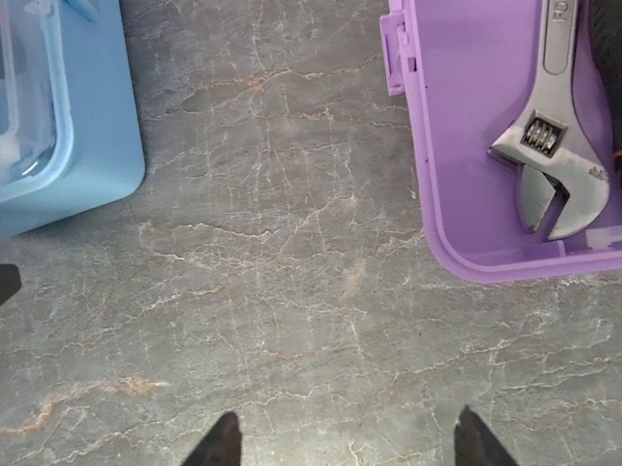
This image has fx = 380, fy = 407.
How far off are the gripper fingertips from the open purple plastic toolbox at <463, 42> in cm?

22.5

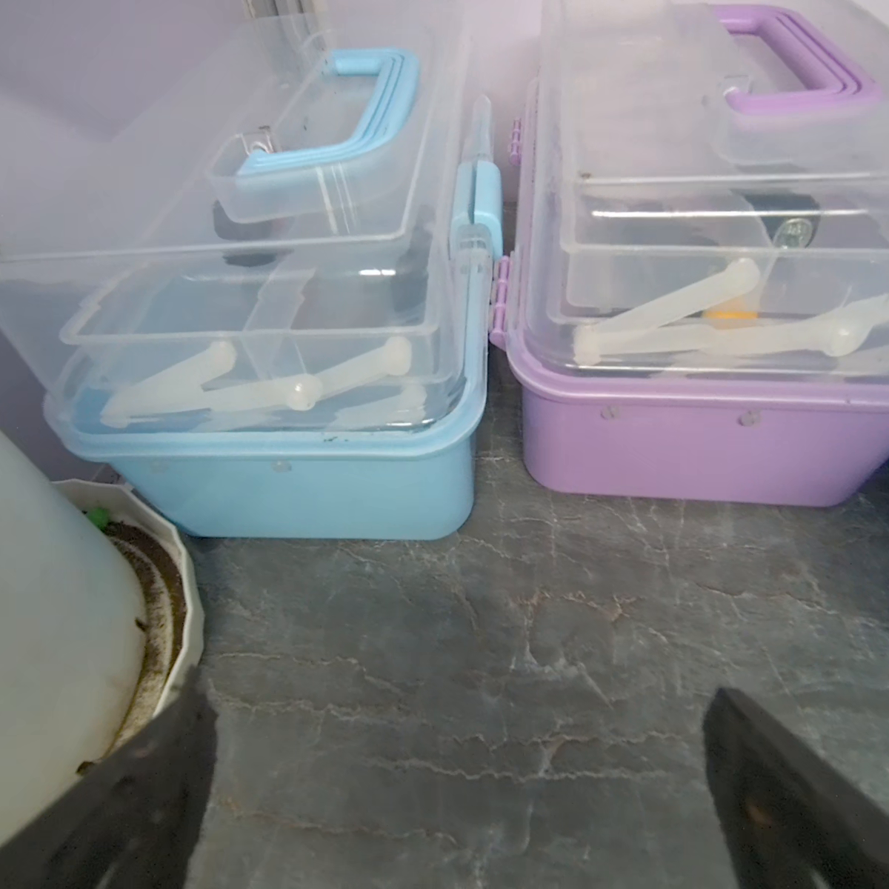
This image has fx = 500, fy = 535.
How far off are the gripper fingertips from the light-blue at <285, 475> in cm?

11.4

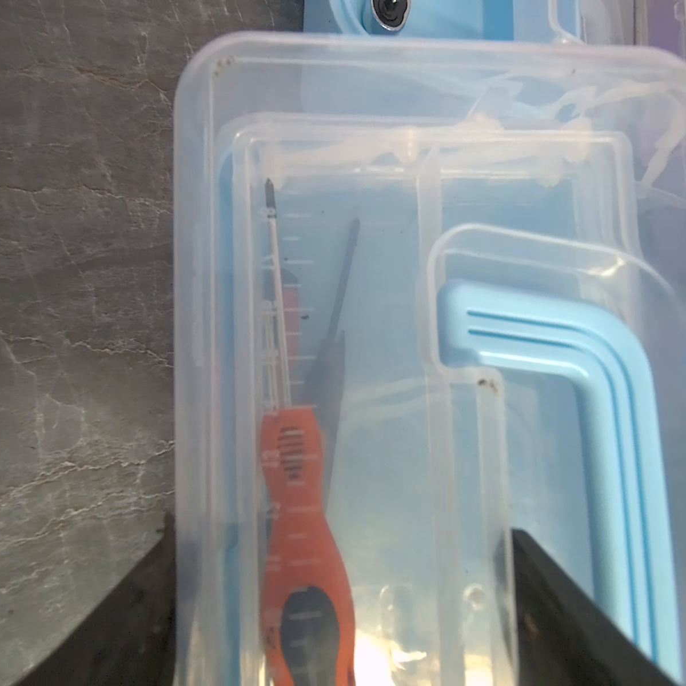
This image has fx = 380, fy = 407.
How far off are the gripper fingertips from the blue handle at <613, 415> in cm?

7.5

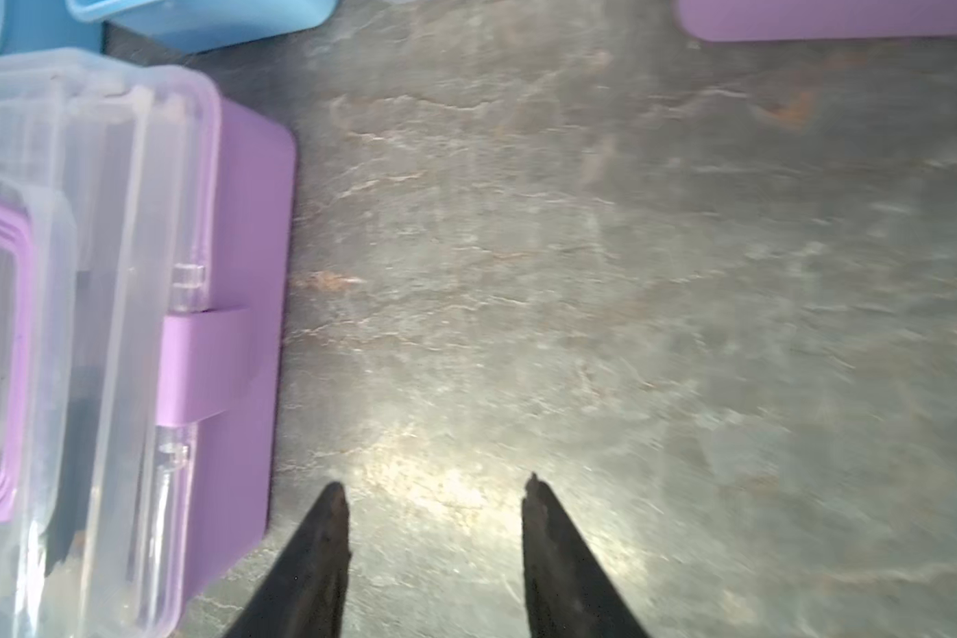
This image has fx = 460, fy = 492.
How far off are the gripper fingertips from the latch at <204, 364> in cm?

15.9

